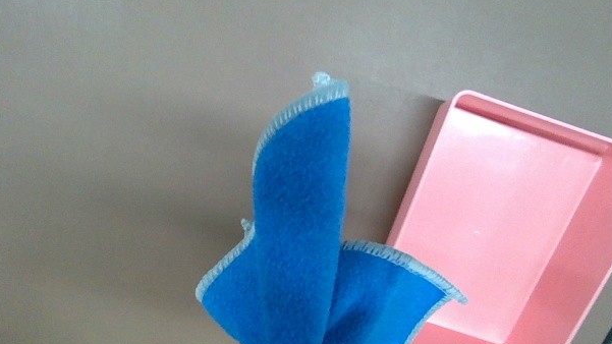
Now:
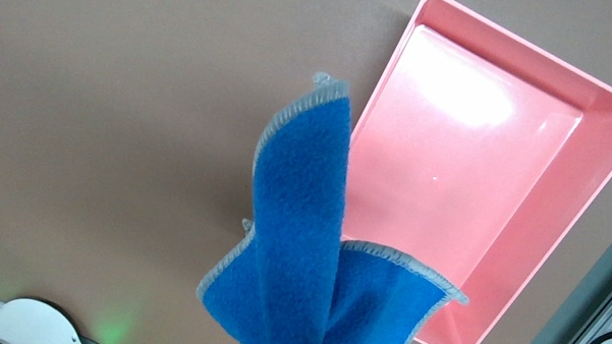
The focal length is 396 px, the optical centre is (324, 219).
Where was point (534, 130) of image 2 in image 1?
[560, 178]
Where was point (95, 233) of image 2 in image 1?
[169, 321]
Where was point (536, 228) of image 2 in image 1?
[579, 266]
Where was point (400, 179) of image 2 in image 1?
[446, 236]
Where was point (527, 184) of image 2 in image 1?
[562, 225]
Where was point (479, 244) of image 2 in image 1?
[525, 283]
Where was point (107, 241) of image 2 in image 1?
[181, 327]
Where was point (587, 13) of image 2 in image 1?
[590, 76]
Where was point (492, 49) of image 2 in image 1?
[516, 119]
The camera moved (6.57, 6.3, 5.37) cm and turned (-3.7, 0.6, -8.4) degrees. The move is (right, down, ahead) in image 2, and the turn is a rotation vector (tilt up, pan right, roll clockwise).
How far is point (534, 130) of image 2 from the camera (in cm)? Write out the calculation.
Same point in image 1: (560, 178)
Lens distortion: small
Corrected for the turn = (560, 178) rotated by (3.7, -0.6, 8.4) degrees = (561, 187)
Shift in y = 187 - 130 = 57 px
Pixels from centre = 187 - 219 = -32 px
Depth = (focal length * move down - pixels from centre * move ahead) / shift = (396 * 6.3 - (-32) * 5.37) / 57 = (2494.8 - (-171.84)) / 57 = 2666.64 / 57 = 46.8 cm
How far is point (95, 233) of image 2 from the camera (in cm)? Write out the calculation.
Same point in image 1: (169, 321)
Lens distortion: small
Corrected for the turn = (169, 321) rotated by (3.7, -0.6, 8.4) degrees = (155, 271)
Shift in x = 155 - 95 = 60 px
Pixels from centre = 155 - 324 = -169 px
Depth = (focal length * move right - pixels from centre * move ahead) / shift = (396 * 6.57 - (-169) * 5.37) / 60 = (2601.72 - (-907.53)) / 60 = 3509.25 / 60 = 58.5 cm
